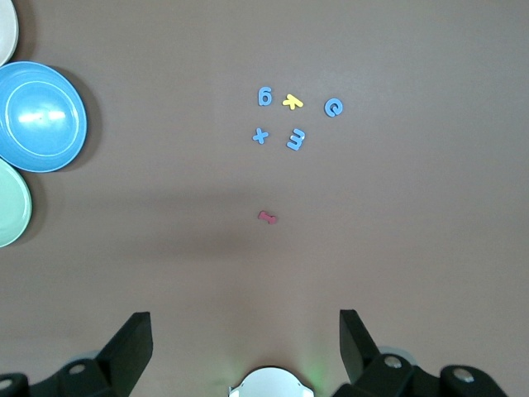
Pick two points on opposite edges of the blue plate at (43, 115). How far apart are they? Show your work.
Actual span ≈ 19.4 cm
Edges: (43, 64), (43, 171)
Span in pixels = 171 − 64 = 107 px
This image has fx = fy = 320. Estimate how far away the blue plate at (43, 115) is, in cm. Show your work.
Depth = focal length × actual span ÷ span in pixels = 320 × 19.4 ÷ 107 = 58.0 cm
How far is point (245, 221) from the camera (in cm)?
64.0
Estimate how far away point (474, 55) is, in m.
0.57
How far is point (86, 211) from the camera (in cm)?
64.3
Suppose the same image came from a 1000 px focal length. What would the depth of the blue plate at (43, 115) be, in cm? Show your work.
Depth = focal length × actual span ÷ span in pixels = 1000 × 19.4 ÷ 107 = 181.3 cm
